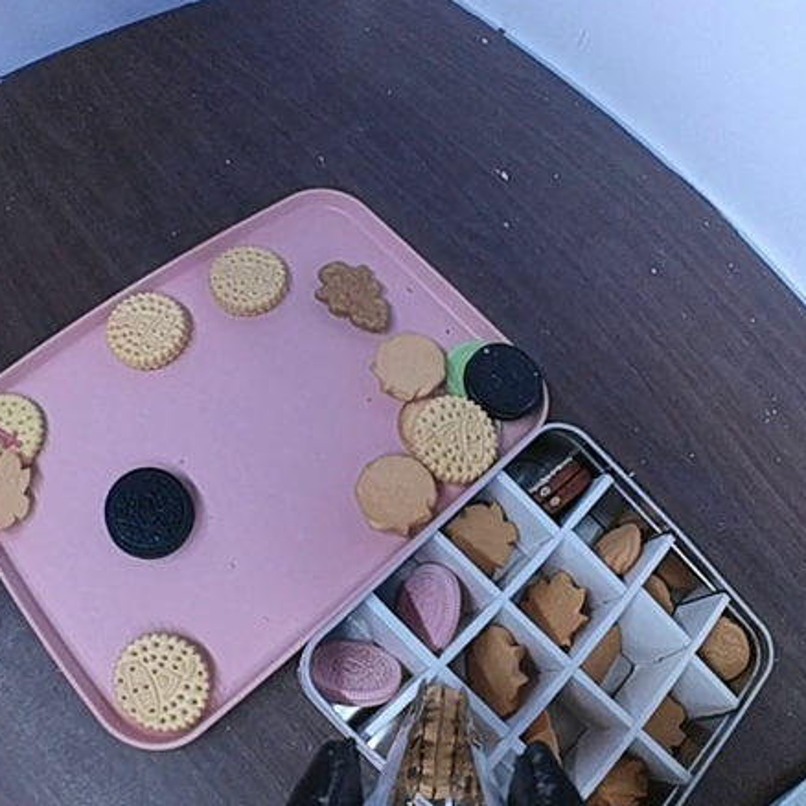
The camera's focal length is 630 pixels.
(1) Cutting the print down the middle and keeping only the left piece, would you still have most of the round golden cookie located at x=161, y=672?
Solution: Yes
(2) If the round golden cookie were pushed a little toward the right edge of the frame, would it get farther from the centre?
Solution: No
